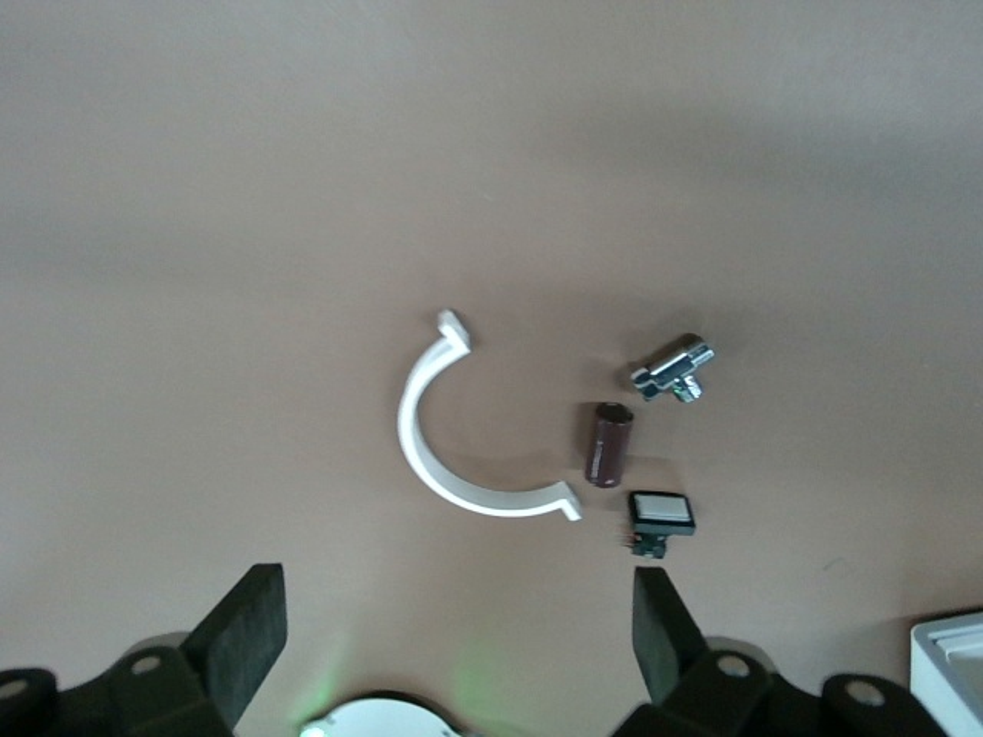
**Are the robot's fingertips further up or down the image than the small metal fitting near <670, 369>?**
In the image, the robot's fingertips appear further down.

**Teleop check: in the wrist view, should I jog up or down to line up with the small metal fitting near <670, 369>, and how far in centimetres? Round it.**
Shift 4 cm up to line up.

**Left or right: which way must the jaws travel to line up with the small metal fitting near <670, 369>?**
Looks like right.

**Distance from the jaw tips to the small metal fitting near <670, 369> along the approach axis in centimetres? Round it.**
26 cm.

